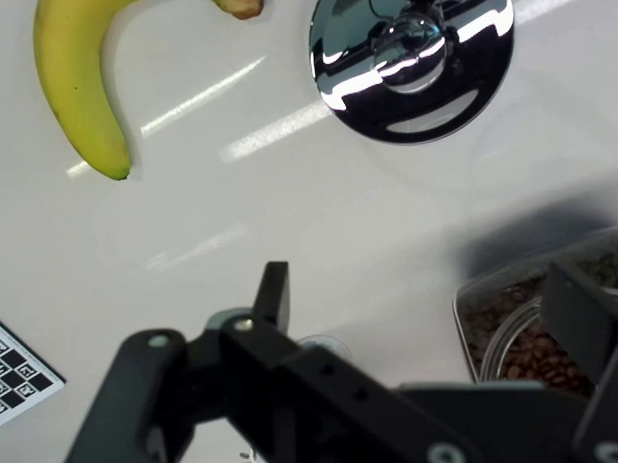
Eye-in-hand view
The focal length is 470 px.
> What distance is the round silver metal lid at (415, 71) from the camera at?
31.6 cm
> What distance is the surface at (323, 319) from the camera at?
44.6 cm
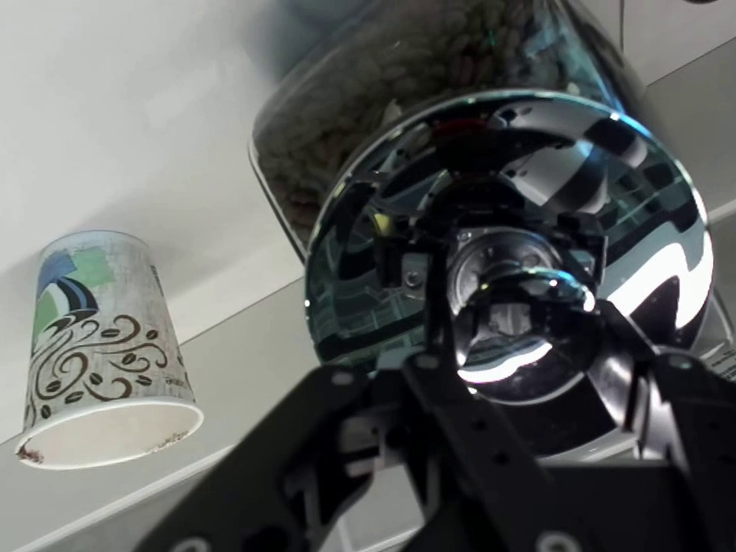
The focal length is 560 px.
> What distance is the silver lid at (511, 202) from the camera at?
16.8 cm
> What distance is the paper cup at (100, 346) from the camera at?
29.3 cm
